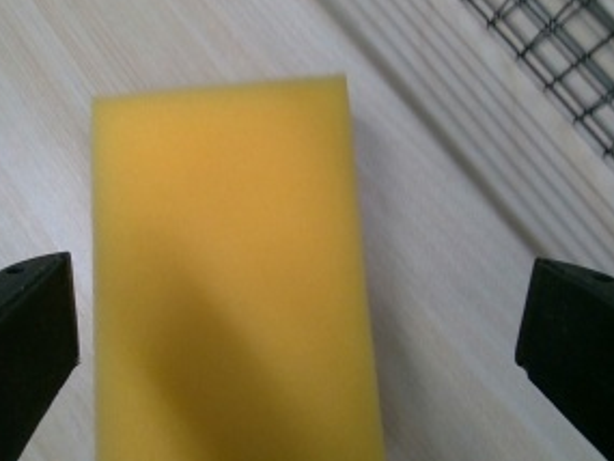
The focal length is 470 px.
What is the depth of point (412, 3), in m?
0.15
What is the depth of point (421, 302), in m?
0.14
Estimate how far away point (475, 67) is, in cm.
14.9
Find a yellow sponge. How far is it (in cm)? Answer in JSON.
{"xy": [235, 382], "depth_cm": 11.4}
